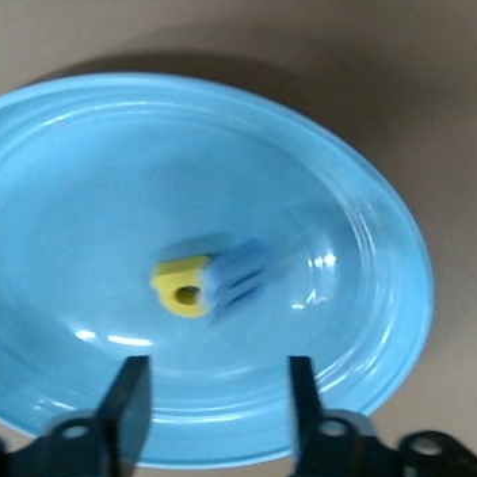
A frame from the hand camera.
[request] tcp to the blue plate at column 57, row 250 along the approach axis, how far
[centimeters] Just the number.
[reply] 3.8
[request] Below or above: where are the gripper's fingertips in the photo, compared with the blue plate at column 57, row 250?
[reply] below
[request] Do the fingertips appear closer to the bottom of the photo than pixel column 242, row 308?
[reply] yes
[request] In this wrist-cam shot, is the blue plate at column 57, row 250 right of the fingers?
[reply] no
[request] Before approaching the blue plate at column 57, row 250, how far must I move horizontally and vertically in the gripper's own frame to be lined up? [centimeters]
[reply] left 6.3, then up 3.5
